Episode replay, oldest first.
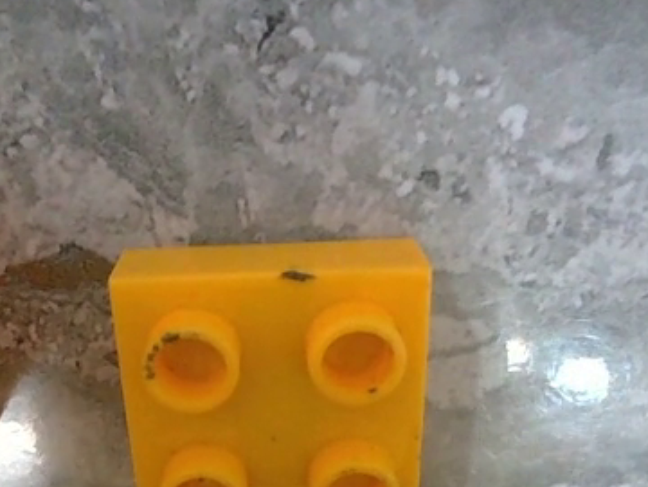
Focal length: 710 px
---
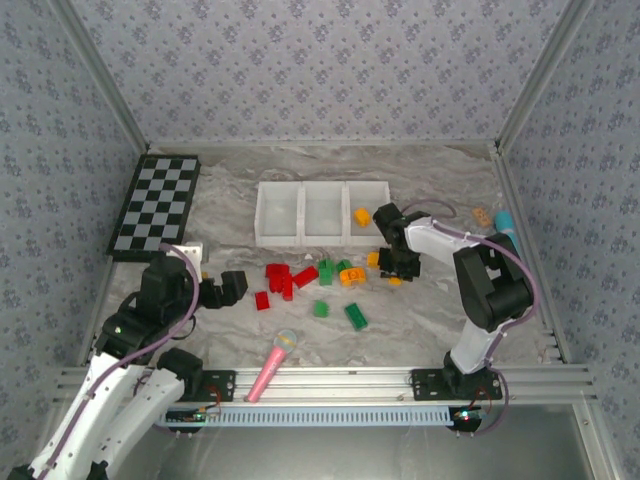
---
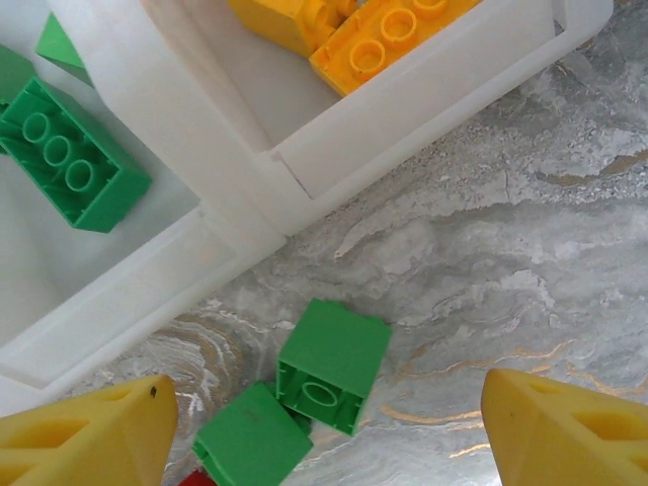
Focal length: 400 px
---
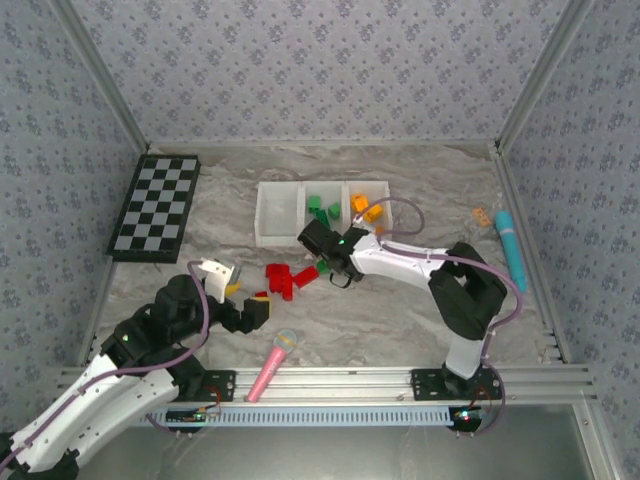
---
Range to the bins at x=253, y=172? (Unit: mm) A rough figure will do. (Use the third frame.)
The bins at x=253, y=172 is at a depth of 114 mm.
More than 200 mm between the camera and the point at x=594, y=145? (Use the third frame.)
nope
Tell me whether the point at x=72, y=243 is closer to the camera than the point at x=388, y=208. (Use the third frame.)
nope
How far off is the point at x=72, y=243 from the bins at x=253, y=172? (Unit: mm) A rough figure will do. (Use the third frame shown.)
The distance of the bins at x=253, y=172 from the point at x=72, y=243 is about 121 mm.
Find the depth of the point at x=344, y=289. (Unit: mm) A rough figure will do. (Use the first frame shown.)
The range from the camera to the point at x=344, y=289 is 69 mm.
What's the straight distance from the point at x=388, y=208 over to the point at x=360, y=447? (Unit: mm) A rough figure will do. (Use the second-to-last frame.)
As the crow flies, the point at x=388, y=208 to the point at x=360, y=447 is 93 mm.
